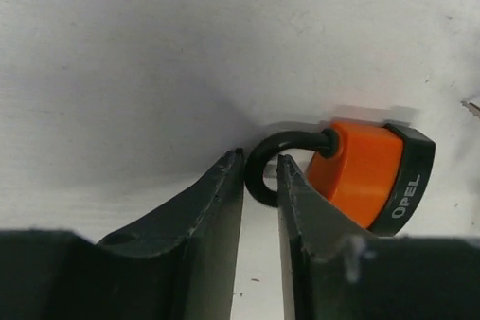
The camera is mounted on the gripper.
In this image, how far are the gripper's fingertips from the orange padlock seen at [365, 171] (millimetres)? Answer: It's 40 millimetres.
